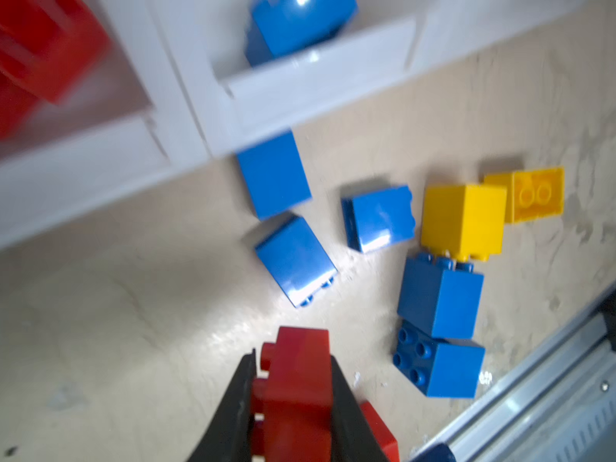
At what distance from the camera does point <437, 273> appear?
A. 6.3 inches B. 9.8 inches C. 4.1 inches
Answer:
A
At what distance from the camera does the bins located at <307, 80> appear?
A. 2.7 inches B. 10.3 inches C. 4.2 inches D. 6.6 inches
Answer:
C
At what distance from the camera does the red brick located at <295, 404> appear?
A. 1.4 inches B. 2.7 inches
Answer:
B
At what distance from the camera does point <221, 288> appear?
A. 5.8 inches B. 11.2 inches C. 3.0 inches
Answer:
A
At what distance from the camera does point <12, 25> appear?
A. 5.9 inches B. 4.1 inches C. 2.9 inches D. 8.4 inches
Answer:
C
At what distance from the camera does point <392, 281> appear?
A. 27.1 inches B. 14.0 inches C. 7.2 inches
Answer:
C
